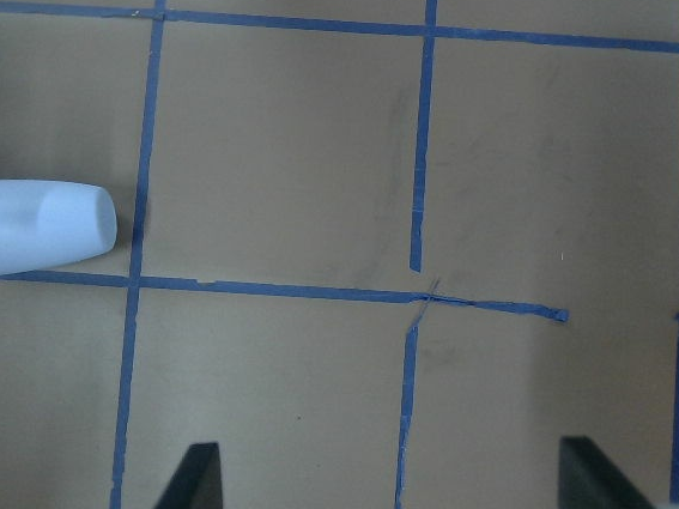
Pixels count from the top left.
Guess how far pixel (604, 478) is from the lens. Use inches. I'd estimate 4.8 in.
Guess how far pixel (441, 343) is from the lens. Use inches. I'd estimate 19.0 in.
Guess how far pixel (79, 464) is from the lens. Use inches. I'd estimate 18.9 in.
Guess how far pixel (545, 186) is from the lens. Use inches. I'd estimate 19.2 in.
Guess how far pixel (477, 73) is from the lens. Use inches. I'd estimate 19.3 in.
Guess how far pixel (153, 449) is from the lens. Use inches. I'd estimate 18.9 in.
